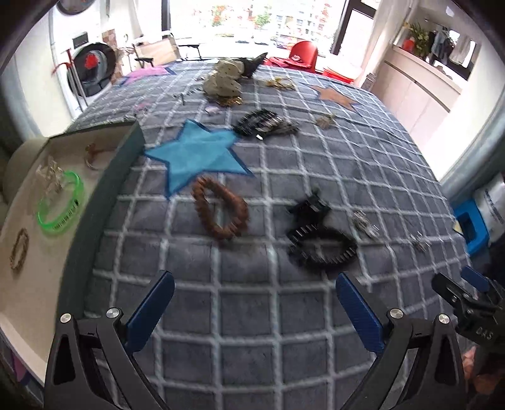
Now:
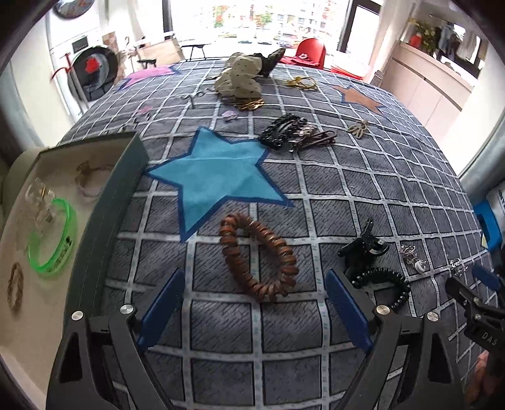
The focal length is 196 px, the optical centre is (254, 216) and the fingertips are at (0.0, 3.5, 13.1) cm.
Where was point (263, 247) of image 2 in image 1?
[226, 203]
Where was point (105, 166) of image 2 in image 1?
[109, 148]
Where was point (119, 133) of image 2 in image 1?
[122, 122]
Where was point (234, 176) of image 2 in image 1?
[210, 155]
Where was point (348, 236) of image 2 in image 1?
[298, 199]
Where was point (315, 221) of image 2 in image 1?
[270, 188]
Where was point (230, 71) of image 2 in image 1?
[216, 74]
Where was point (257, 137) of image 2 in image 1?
[232, 127]
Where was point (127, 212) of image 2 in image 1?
[126, 181]
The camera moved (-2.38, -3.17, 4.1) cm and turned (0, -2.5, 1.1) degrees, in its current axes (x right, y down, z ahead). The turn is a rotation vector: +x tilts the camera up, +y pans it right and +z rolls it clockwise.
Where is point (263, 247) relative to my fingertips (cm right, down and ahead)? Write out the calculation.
Match in image 1: (226, 203)
Lens distortion: small
Without the rotation = (226, 203) rotated by (0, 2.5, -1.1) degrees = (234, 204)
Shift in y = 204 − 247 = -43 px
Pixels from centre = 204 − 216 = -12 px
Depth = (focal length × move down − pixels from centre × move ahead) ÷ shift = (196 × (-3.17) − (-12) × 4.1) ÷ (-43) = (-621.32 − (-49.2)) ÷ (-43) = -572.12 ÷ (-43) = 13.3 cm
Right of the camera = (x − centre x) × depth ÷ focal length = (263 − 254) × 13.3 ÷ 196 = 0.6 cm
Down from the camera = (y − centre y) × depth ÷ focal length = (247 − 216) × 13.3 ÷ 196 = 2.1 cm
From the fingertips = (right, down, depth) − fingertips = (0.6, 2.1, 13.3) − (0.0, 3.5, 13.1) = (0.6, -1.4, 0.2) cm
Between the fingers? maybe
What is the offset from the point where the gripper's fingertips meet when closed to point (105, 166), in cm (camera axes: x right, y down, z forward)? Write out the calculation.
Match in image 1: (109, 148)
Lens distortion: too large to triangulate
Depth by eye ≈ 15.3 cm
Right of the camera ≈ -15.3 cm
Down from the camera ≈ -5.0 cm
From the fingertips = (right, down, depth) − fingertips = (-15.3, -5.0, 15.3) − (0.0, 3.5, 13.1) = (-15.3, -8.5, 2.2) cm
Between the fingers? no
